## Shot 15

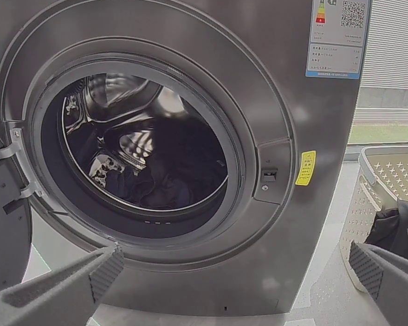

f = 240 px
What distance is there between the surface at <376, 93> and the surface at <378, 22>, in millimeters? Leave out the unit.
348
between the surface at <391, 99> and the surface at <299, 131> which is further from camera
surface at <391, 99>
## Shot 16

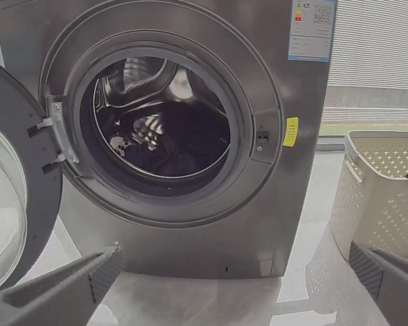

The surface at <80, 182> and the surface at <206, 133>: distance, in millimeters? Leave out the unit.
320
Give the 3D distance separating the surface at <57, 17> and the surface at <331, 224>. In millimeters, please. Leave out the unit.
926
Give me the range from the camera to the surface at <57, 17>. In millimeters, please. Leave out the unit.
311
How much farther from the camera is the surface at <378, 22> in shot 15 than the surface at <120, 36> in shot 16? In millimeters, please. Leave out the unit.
459
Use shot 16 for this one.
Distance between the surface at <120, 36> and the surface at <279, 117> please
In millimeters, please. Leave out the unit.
283
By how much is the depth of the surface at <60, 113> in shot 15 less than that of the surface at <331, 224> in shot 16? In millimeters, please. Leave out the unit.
397
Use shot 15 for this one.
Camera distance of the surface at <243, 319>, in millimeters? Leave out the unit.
565
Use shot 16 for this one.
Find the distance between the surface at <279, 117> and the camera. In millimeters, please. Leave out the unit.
375
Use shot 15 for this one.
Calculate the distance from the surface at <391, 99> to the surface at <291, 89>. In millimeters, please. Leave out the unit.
1171
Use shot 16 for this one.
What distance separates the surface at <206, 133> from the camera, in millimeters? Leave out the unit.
618
